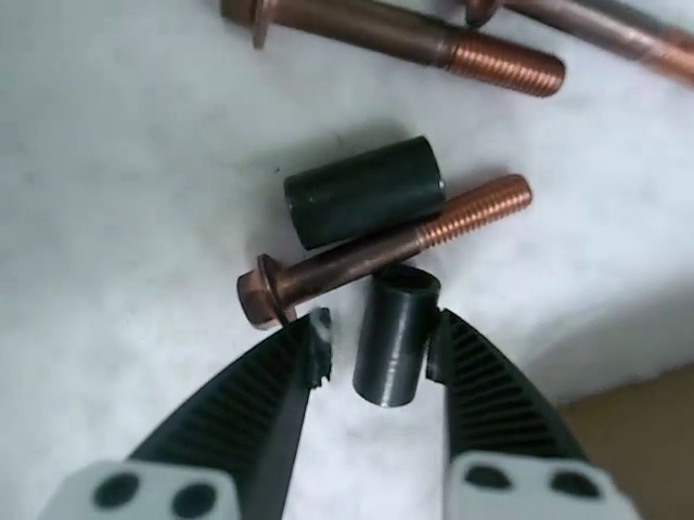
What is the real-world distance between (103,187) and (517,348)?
0.374ft

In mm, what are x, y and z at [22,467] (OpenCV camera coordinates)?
(-96, 60, 140)

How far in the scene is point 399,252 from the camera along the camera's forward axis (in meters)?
0.116

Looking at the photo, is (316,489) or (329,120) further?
(316,489)

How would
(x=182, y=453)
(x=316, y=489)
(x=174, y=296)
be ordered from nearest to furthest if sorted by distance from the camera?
(x=182, y=453) → (x=174, y=296) → (x=316, y=489)

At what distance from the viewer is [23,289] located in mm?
123

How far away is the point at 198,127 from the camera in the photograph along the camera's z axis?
0.372 feet

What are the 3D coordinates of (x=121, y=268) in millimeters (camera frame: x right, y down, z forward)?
(-59, 2, 123)

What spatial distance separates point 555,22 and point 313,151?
0.198 ft

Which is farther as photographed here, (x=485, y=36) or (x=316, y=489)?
(x=316, y=489)

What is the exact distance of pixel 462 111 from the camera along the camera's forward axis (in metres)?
0.115

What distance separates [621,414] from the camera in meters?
0.134

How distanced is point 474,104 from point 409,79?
1.6cm

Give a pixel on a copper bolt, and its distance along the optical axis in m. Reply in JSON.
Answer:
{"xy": [380, 249], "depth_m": 0.115}

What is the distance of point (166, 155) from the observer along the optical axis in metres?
0.115

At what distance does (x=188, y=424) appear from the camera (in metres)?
0.091

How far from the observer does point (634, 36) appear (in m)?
0.107

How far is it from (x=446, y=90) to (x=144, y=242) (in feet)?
0.267

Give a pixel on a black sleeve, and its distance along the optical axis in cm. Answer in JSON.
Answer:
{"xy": [396, 337], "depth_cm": 11.8}
